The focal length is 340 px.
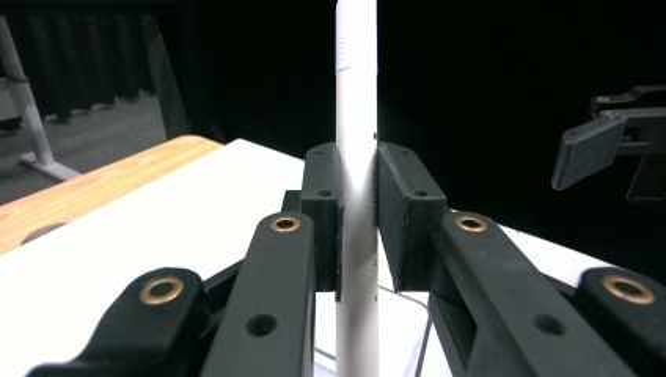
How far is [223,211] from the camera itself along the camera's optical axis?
347 millimetres

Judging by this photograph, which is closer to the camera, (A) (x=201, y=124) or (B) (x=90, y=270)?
(B) (x=90, y=270)

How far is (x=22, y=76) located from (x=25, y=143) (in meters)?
0.535

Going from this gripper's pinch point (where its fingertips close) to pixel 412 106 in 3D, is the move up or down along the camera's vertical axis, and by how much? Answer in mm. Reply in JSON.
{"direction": "up", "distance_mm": 152}

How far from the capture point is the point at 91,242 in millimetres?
288

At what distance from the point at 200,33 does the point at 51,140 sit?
1124 millimetres

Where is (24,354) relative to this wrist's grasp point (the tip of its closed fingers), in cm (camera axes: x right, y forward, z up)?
(-19.7, 9.4, -9.8)

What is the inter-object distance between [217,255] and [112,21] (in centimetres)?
240.2

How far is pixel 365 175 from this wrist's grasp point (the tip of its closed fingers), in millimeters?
18

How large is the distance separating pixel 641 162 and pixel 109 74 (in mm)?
2597

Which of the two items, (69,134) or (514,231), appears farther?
(69,134)

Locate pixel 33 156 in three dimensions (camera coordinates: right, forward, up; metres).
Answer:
(-1.337, 1.511, 0.146)

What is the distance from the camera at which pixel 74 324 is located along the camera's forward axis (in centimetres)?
22.5

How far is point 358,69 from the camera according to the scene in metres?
0.095

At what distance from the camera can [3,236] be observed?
30.3 centimetres

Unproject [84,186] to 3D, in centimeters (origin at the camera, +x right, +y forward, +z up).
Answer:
(-28.1, 38.2, 0.3)

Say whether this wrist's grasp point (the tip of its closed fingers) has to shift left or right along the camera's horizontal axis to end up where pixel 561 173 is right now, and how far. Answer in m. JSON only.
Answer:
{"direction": "right", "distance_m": 0.089}

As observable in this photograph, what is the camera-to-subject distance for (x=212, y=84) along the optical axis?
133.5 cm

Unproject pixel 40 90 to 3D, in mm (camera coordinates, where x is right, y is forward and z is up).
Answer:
(-1552, 1792, 522)

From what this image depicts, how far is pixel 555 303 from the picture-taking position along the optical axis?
0.042 m

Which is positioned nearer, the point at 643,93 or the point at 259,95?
the point at 643,93

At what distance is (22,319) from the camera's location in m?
0.223

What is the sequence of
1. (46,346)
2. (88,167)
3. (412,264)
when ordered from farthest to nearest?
(88,167)
(46,346)
(412,264)

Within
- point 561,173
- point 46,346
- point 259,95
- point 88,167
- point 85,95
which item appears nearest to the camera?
point 561,173

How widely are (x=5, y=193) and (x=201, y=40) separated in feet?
3.223

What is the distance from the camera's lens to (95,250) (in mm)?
281

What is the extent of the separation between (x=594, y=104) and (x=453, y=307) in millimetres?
177
